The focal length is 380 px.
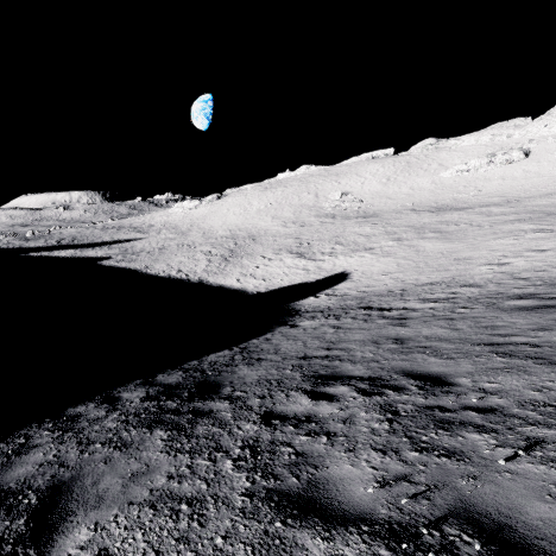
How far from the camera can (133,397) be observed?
24.4ft

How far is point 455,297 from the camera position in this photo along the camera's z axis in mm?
17610

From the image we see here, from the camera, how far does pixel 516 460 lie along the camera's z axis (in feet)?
13.3

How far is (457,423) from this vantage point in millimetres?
5005

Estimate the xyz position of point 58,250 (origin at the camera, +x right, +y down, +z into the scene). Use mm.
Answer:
(-37351, -4704, 61742)

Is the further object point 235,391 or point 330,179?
point 330,179

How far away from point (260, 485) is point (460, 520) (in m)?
1.81

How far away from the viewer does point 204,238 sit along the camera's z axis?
61.9 meters

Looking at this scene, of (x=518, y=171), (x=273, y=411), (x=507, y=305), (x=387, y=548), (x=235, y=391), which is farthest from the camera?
(x=518, y=171)

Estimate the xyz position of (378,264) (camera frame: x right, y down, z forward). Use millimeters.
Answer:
(8560, -1171, 33846)

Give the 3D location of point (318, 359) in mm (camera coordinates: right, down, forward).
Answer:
(968, 2013, 9488)

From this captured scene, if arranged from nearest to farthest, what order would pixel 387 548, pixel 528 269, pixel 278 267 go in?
pixel 387 548, pixel 528 269, pixel 278 267

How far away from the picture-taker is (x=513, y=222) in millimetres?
36982

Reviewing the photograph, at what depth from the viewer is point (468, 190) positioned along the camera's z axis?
200ft

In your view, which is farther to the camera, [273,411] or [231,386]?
[231,386]

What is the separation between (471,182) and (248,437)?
6783 centimetres

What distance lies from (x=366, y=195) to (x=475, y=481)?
223ft

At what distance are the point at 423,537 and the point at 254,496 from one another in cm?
153

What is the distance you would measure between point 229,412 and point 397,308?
13116mm

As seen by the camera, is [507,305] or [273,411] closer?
[273,411]

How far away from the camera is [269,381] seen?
769 centimetres

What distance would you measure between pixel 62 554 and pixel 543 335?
9.95 meters

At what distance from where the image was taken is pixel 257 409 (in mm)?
6161
